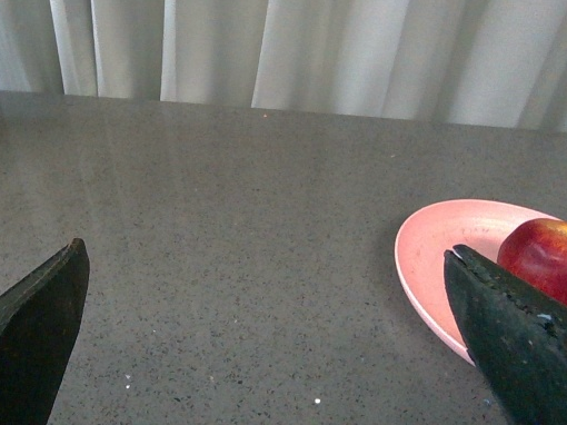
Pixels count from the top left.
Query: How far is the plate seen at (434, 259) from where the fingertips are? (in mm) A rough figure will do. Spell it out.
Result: three hundred ninety-two millimetres
